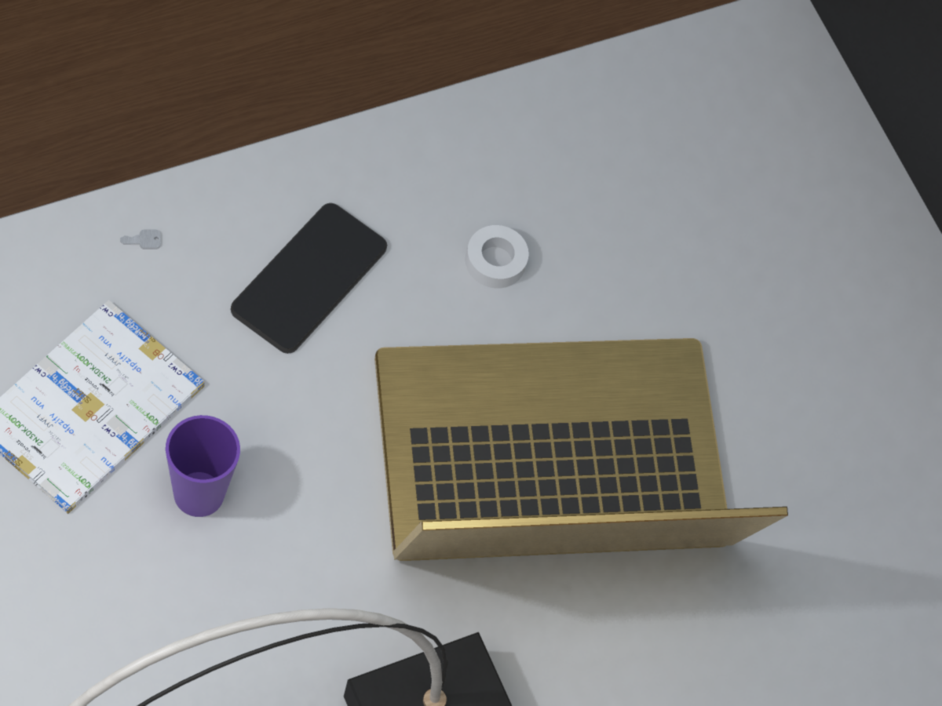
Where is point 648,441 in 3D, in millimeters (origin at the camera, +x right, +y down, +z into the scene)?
(165, 82, 2441)

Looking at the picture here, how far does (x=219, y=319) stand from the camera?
245.6cm

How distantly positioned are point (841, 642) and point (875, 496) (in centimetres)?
15.5

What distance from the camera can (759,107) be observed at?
2645mm

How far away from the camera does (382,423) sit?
95.13 inches

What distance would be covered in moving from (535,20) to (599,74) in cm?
85.9

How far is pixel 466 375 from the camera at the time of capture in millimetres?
2449

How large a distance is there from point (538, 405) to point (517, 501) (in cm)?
10.2

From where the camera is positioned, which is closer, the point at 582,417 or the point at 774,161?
the point at 582,417

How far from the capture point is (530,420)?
2.44 metres

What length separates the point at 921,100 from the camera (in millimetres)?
2557

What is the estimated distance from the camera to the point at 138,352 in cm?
241.8

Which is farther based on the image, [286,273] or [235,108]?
[235,108]

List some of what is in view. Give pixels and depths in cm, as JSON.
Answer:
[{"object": "book", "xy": [91, 405], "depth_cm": 238.7}, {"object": "laptop", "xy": [553, 450], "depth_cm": 242.5}]

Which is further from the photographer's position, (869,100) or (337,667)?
(869,100)

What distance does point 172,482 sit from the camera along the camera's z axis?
2.32 meters

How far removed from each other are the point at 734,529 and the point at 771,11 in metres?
0.66

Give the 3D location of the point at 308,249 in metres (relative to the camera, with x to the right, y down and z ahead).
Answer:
(-0.154, -0.098, 2.494)
